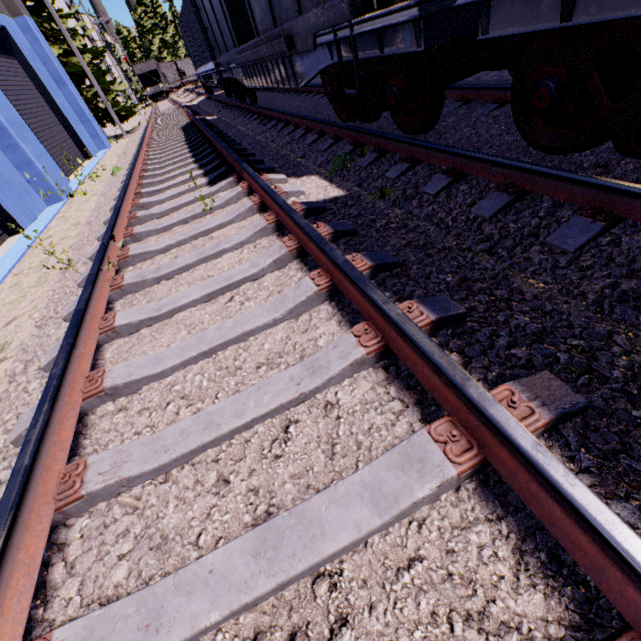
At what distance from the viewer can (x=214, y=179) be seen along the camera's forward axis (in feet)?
19.2

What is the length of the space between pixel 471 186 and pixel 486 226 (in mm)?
733

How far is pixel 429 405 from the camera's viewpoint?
1.66 metres

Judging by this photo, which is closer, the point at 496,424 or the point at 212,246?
the point at 496,424

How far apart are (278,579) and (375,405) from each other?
0.87 metres

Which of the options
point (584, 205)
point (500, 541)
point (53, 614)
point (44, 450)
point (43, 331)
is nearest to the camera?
point (500, 541)

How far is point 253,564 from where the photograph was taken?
4.16 ft

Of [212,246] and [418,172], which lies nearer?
[212,246]

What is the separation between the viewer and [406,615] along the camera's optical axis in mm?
1107

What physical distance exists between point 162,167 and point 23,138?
3508 millimetres

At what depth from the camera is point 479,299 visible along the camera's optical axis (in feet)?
7.09

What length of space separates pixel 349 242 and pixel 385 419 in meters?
1.88

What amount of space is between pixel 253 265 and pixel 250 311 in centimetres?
70

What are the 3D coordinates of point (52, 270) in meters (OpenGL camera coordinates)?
(-4.12, 0.76, -4.93)

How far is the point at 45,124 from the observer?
12008 mm

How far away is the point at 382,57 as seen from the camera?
3809 millimetres

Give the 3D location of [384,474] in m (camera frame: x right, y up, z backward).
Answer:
(0.27, -0.66, -1.37)

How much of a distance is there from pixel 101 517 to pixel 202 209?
377 centimetres

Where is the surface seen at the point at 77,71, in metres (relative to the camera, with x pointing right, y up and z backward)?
(-12.54, 12.85, -16.55)

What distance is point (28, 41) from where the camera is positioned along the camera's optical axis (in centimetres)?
1337

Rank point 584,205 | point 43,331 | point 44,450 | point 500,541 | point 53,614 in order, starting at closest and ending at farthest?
point 500,541 < point 53,614 < point 44,450 < point 584,205 < point 43,331

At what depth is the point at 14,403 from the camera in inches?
105

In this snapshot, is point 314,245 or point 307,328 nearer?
point 307,328
